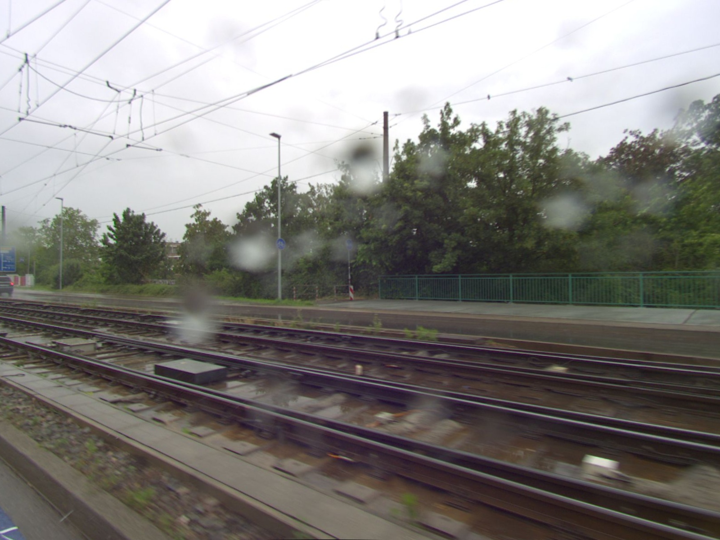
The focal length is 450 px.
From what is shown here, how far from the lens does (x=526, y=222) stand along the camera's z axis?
75.5ft

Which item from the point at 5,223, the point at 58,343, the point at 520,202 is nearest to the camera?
the point at 58,343

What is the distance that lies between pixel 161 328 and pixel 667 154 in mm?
32418

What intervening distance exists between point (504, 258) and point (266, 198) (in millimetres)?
20105

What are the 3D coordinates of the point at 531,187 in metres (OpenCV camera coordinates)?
(7.04, -3.33, 19.13)

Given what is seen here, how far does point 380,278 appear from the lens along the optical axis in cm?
2629

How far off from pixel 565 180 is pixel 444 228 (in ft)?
19.3

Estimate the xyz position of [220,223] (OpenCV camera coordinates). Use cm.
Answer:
(-1589, -508, 4996)

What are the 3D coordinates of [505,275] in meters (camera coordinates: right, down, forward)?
(7.64, 0.29, 24.35)

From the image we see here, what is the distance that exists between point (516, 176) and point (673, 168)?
17.3 metres

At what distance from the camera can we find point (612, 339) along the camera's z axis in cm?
1141

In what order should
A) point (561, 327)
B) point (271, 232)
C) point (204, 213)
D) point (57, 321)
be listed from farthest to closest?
point (204, 213)
point (271, 232)
point (57, 321)
point (561, 327)

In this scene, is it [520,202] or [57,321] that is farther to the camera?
[520,202]

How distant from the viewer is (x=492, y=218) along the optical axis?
19.7 m

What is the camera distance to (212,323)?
1352cm

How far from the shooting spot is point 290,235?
3363 cm

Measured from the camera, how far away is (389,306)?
2247 centimetres

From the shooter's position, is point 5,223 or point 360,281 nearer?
point 360,281

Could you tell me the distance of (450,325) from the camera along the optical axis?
45.9ft

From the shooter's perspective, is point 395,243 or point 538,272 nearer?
point 395,243

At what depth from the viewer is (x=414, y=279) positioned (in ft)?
79.7

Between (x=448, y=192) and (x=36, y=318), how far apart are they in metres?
18.4

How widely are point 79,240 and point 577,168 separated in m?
81.5
